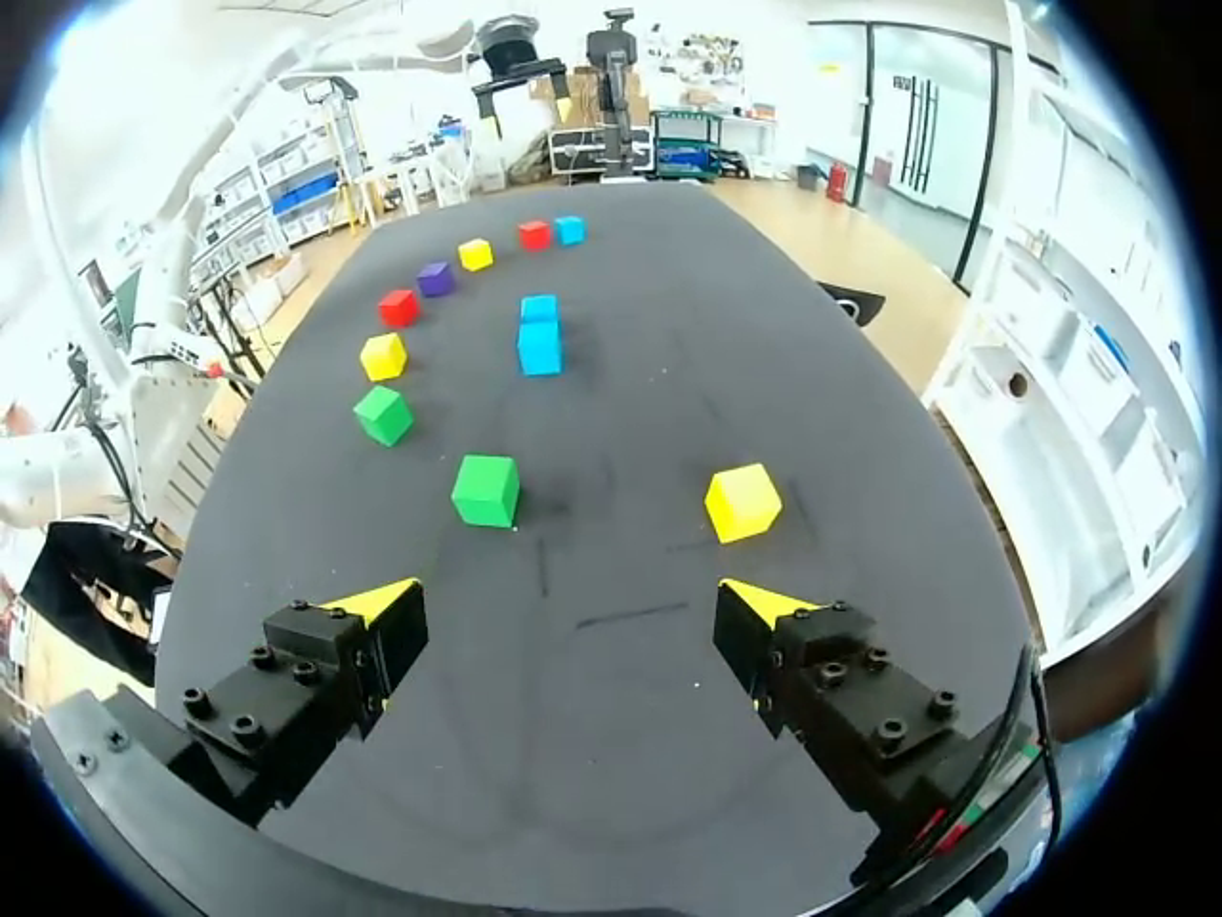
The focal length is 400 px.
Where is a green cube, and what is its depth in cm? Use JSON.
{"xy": [485, 488], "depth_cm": 21.5}
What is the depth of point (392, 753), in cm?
14.5
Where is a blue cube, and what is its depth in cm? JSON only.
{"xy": [541, 358], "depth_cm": 30.8}
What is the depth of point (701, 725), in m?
0.153
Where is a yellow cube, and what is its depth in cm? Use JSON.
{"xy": [739, 501], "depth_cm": 19.9}
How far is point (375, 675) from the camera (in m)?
0.070
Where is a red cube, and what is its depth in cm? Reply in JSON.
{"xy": [401, 310], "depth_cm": 37.9}
